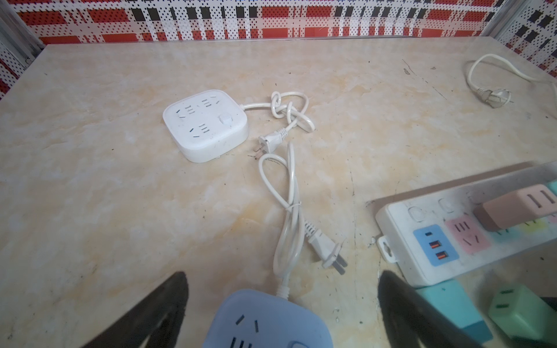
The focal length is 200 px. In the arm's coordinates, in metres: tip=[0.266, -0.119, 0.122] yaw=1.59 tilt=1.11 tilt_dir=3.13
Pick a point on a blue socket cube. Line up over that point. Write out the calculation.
Blue socket cube: at (271, 319)
Where the gripper would land: (274, 301)
Offset right in the picture ≈ -0.001 m
Offset up in the picture ≈ -0.011 m
Picture right, in the arm's axes = (cos(yaw), sin(yaw)) = (cos(1.59), sin(1.59)) = (-0.019, 1.000)
Picture up, in the arm's axes = (-sin(yaw), cos(yaw)) = (-1.000, -0.019)
Move = offset right × picture right + offset up × picture up = -0.001 × (-0.019, 1.000) + (-0.011) × (-1.000, -0.019) = (0.011, -0.001) m
New position = tip + move = (0.266, -0.119) + (0.011, -0.001) = (0.277, -0.120) m
Length of the move = √(0.011² + (-0.001)²) = 0.011 m
Lined up before moving (within 0.02 m)? 0.011 < 0.02, so yes
